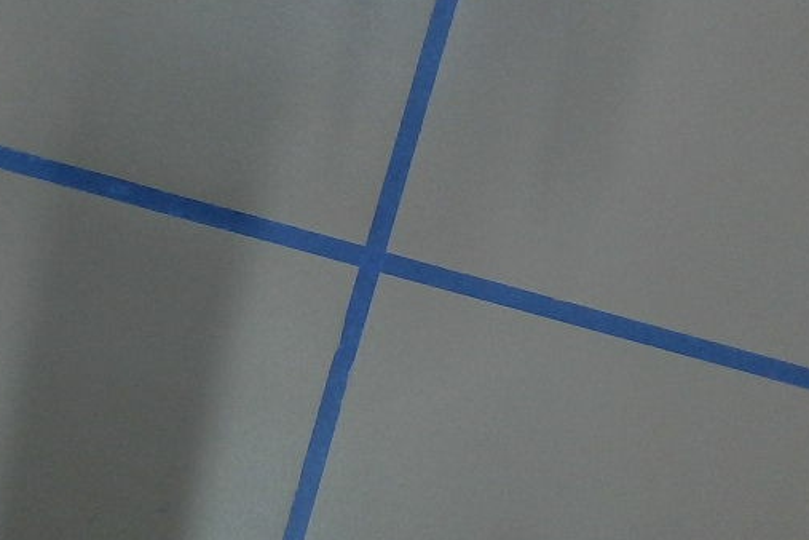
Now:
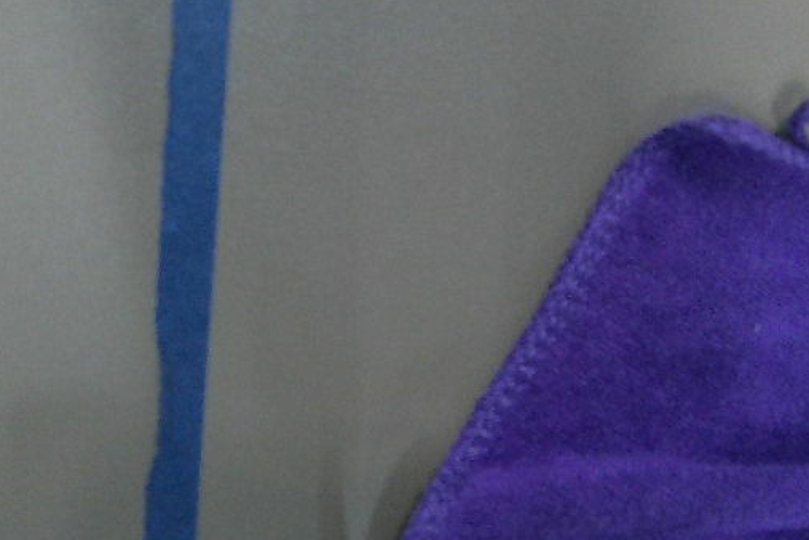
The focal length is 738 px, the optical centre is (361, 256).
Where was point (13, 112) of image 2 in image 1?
[225, 531]
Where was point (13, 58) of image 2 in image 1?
[230, 512]
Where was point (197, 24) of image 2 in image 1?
[299, 509]
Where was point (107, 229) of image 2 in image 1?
out of view
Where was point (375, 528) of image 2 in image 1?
out of view
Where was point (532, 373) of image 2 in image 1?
out of view
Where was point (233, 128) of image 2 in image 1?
out of view
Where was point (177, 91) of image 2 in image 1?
[287, 532]
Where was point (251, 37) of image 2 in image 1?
[319, 516]
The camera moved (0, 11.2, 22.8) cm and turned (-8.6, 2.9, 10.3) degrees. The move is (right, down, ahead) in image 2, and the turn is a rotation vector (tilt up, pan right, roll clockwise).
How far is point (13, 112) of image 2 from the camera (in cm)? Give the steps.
Match in image 1: (225, 531)
Lens distortion: small
Without the rotation = (225, 531) rotated by (8.6, -2.9, -10.3) degrees = (233, 435)
Disparity in y = 435 - 112 = 323 px
Pixels from centre = 435 - 256 = 179 px
Depth = (focal length · move down - pixels from centre · move ahead) / disparity = (738 · 11.2 - 179 · 22.8) / 323 = (8265.6 - 4081.2) / 323 = 4184.4 / 323 = 13.0 cm
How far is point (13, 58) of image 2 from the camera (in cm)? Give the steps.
Match in image 1: (230, 512)
Lens distortion: small
Without the rotation = (230, 512) rotated by (8.6, -2.9, -10.3) degrees = (234, 417)
Disparity in y = 417 - 58 = 359 px
Pixels from centre = 417 - 256 = 161 px
Depth = (focal length · move down - pixels from centre · move ahead) / disparity = (738 · 11.2 - 161 · 22.8) / 359 = (8265.6 - 3670.8) / 359 = 4594.8 / 359 = 12.8 cm
